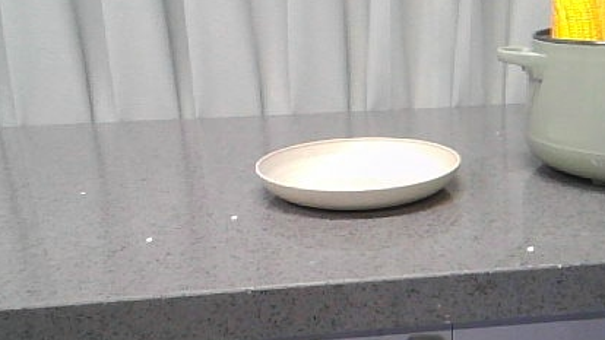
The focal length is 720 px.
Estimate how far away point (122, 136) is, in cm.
97.7
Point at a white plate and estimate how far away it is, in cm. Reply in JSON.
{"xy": [367, 171], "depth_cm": 74.4}
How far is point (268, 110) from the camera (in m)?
1.106
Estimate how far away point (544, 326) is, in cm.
53.8
